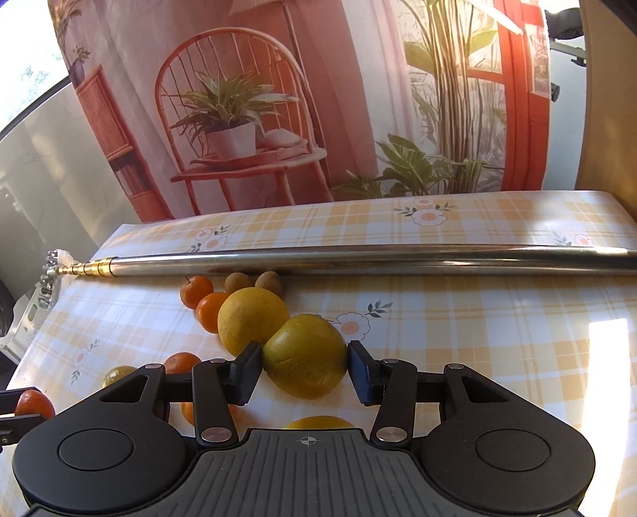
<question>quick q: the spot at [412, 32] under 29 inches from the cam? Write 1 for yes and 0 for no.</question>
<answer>1</answer>
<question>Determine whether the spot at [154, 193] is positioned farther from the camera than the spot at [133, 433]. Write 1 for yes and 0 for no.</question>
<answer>1</answer>
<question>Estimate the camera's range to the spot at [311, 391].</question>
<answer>roughly 4.9 inches</answer>
